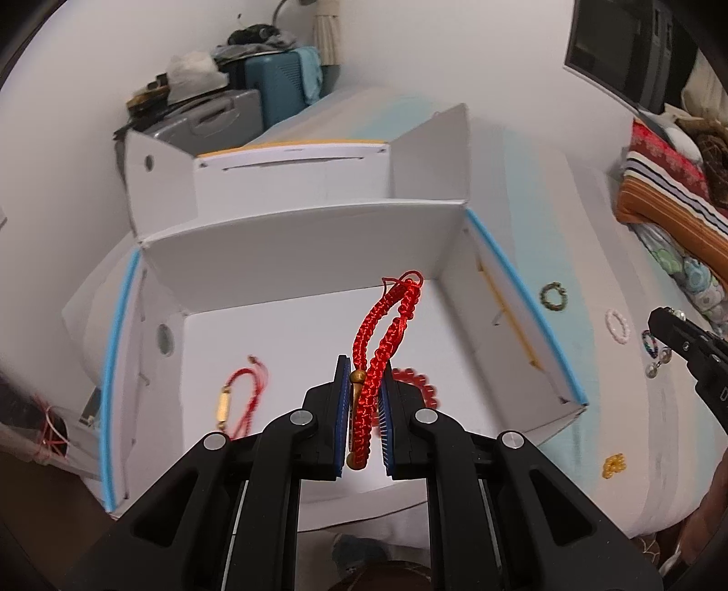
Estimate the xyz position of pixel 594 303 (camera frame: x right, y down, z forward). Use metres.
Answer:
(0.417, 0.008, 0.371)

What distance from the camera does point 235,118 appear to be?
650mm

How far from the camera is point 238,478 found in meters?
0.060

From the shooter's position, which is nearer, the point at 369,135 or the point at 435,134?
the point at 435,134

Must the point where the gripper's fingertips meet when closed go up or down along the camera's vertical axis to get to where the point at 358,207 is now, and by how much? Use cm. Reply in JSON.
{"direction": "up", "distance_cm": 11.9}

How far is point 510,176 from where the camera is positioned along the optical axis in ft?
2.152

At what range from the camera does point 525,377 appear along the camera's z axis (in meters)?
0.216

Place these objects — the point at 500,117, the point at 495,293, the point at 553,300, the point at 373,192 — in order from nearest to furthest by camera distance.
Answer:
the point at 495,293 → the point at 553,300 → the point at 373,192 → the point at 500,117

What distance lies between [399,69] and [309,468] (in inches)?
52.96

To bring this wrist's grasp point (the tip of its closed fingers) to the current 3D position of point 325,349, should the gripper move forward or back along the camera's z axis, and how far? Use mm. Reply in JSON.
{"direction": "forward", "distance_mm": 160}

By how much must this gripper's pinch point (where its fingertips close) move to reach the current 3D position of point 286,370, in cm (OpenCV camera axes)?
(-7.6, 3.8, 14.0)

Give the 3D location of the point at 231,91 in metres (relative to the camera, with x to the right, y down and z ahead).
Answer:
(-0.421, -0.674, 0.649)

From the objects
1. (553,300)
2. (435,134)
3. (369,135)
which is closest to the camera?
(435,134)

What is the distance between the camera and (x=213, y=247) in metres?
0.235

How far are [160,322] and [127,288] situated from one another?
0.223 feet

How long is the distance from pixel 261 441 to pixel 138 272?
0.740 feet

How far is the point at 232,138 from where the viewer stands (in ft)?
2.224

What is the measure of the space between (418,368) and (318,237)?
16.8cm

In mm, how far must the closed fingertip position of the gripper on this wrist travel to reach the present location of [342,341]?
169

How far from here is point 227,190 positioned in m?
0.402

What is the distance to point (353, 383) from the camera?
107 mm

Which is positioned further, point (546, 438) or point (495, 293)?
point (495, 293)

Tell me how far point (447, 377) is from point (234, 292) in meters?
0.251

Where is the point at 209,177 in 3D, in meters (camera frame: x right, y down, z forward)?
(-0.254, -0.202, 0.385)

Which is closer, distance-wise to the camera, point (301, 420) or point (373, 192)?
point (301, 420)

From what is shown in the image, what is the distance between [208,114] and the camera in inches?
22.11

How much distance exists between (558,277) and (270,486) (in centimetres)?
51.4
